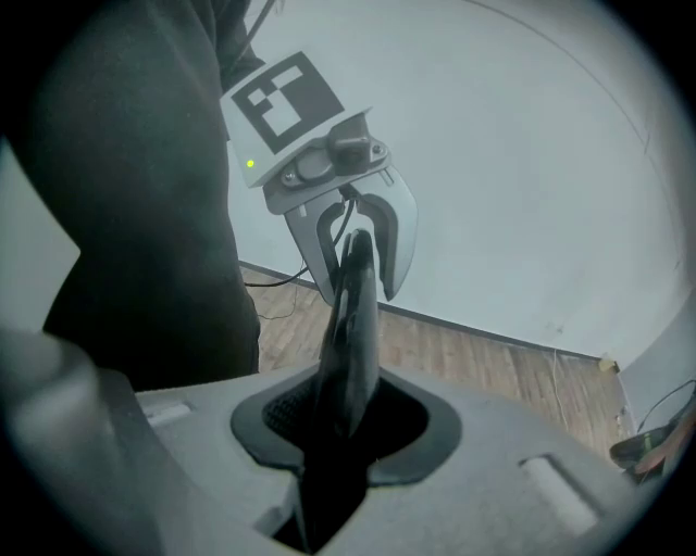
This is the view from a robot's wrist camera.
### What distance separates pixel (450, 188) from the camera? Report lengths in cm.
68.6 cm

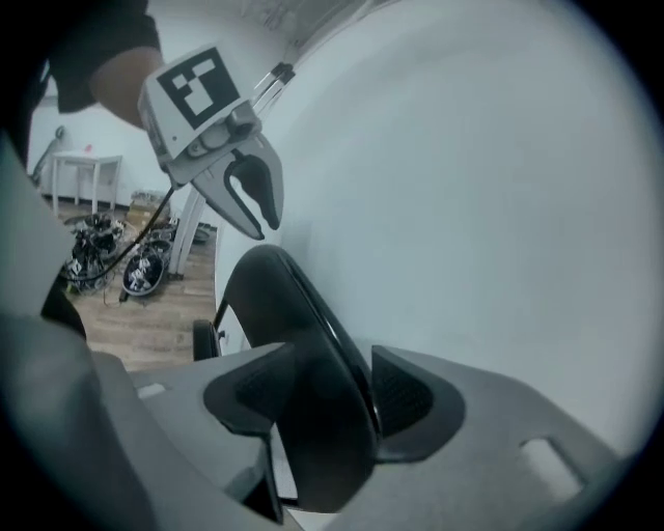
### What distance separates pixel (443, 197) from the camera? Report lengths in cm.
10.0 cm

